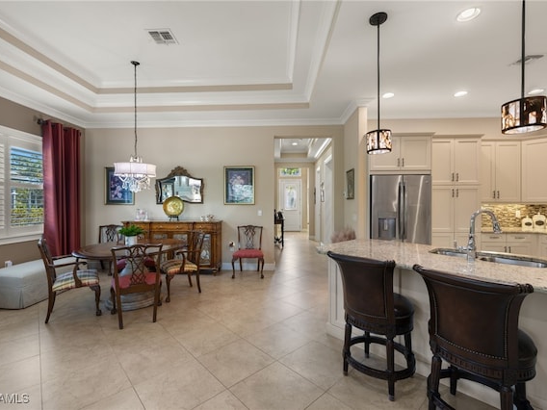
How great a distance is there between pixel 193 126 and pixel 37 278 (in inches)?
135

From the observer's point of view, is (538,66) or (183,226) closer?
(538,66)

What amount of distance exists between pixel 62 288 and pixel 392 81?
4.74 metres

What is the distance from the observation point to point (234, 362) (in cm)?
214

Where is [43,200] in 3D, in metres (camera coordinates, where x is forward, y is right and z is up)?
(4.18, -3.87, 0.07)

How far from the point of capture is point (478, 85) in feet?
11.2

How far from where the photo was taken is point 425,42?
249 centimetres

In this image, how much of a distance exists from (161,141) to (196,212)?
159cm

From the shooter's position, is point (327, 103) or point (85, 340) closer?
point (85, 340)

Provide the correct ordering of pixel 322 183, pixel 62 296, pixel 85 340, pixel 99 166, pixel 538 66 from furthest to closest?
pixel 322 183
pixel 99 166
pixel 62 296
pixel 538 66
pixel 85 340

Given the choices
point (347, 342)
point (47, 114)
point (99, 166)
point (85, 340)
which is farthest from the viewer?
point (99, 166)

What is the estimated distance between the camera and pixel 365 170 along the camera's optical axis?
3.95 m

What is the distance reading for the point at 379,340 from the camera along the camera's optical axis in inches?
82.8

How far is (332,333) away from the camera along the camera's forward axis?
8.44ft

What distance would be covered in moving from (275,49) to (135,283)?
3.34m

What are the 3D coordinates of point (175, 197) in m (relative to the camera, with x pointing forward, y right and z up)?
(4.86, -1.91, 0.14)

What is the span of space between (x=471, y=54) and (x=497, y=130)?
2.53 m

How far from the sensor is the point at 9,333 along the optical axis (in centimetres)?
257

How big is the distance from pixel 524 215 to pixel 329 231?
3610mm

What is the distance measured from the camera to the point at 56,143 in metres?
4.24

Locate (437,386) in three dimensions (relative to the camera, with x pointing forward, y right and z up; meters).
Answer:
(1.51, 0.98, -1.09)

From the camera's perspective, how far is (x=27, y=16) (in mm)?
2638

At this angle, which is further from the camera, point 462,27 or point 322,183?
point 322,183
